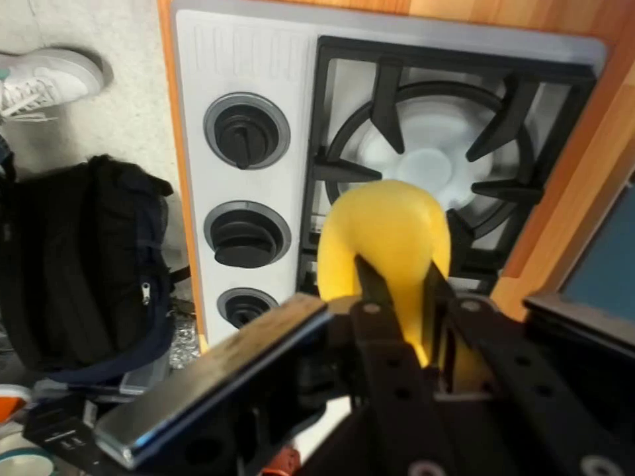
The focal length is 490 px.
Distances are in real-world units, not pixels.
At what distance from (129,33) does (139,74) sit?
2.75 inches

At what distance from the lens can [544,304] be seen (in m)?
0.125

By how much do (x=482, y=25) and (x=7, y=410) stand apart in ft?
3.987

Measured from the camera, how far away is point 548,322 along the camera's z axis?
12.1cm

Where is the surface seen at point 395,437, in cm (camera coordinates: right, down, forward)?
(1.3, 3.3, 7.9)

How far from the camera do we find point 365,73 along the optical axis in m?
0.257

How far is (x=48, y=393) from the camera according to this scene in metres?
1.058

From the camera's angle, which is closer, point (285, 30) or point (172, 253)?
point (285, 30)

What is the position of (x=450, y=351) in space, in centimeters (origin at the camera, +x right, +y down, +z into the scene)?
(3.7, 3.2, 13.5)

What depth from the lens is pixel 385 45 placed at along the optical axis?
9.70 inches

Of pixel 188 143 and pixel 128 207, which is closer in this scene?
pixel 188 143

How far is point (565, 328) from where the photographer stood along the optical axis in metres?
0.117

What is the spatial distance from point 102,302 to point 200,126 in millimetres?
719

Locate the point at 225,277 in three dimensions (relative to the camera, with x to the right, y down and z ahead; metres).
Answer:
(-0.069, 0.030, 0.368)

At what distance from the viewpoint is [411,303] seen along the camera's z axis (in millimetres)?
133

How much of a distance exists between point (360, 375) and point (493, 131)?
0.649 feet

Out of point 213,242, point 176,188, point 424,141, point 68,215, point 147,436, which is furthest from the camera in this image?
point 176,188

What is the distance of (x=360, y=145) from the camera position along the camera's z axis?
0.920ft

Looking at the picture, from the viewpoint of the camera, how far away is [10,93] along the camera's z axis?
78.9 centimetres

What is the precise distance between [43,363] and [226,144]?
858mm

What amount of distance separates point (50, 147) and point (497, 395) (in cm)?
105.2

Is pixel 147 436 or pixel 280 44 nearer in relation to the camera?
pixel 147 436

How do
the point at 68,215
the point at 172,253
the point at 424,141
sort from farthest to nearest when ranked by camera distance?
the point at 172,253
the point at 68,215
the point at 424,141
